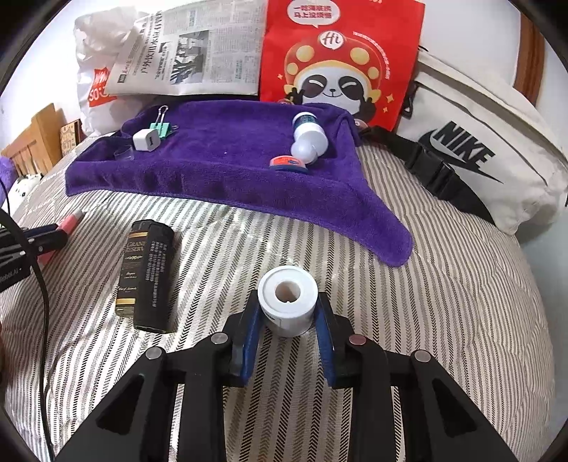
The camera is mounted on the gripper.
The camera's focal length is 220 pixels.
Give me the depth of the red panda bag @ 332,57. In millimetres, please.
225
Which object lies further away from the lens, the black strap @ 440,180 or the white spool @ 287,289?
black strap
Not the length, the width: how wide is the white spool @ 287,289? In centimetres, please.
2.6
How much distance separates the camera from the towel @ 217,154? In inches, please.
8.9
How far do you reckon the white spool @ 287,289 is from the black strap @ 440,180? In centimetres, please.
24.3
